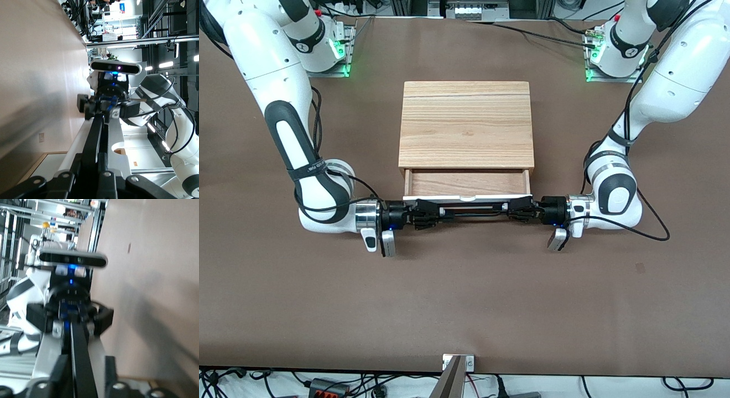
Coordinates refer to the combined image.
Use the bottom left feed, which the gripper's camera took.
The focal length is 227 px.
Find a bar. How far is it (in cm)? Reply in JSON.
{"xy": [82, 383], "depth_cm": 13.1}
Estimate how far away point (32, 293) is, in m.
0.419
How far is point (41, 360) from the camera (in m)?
0.206
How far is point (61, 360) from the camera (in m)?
0.151
